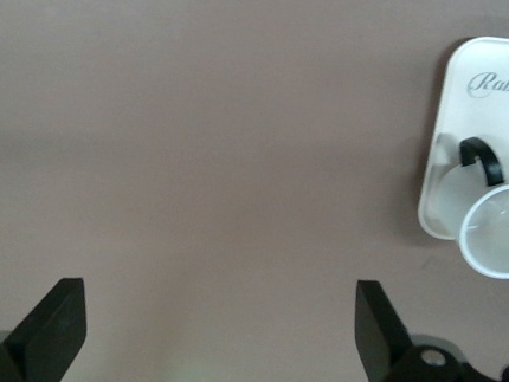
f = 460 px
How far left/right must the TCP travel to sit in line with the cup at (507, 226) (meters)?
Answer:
Right by 0.290 meters
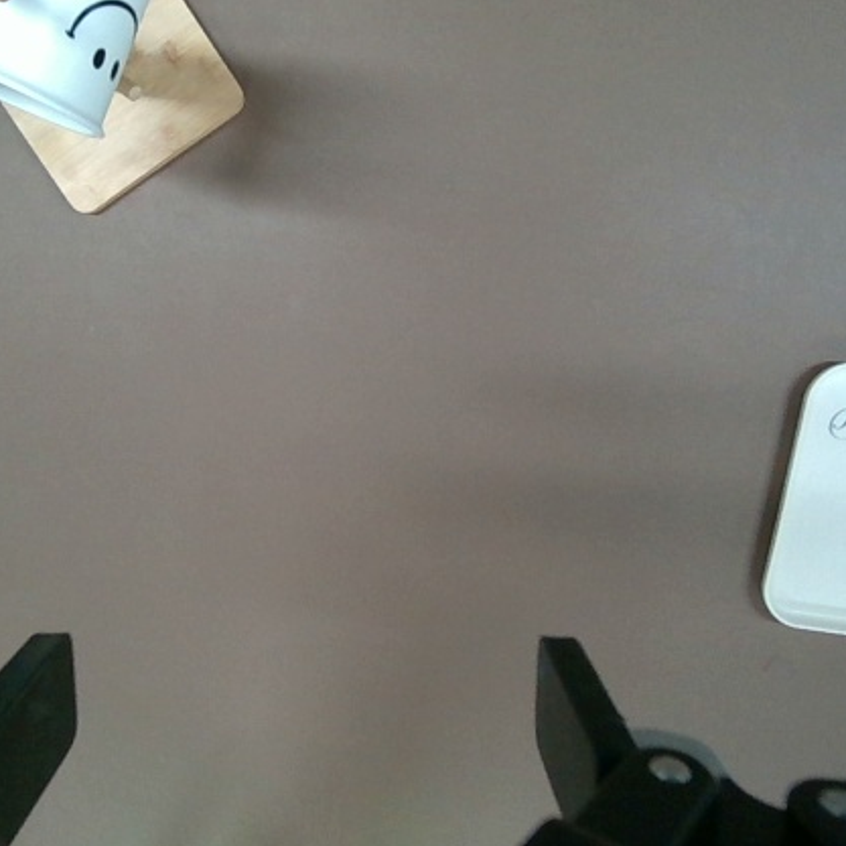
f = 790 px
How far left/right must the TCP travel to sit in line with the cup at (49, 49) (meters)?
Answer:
Left by 0.120 meters
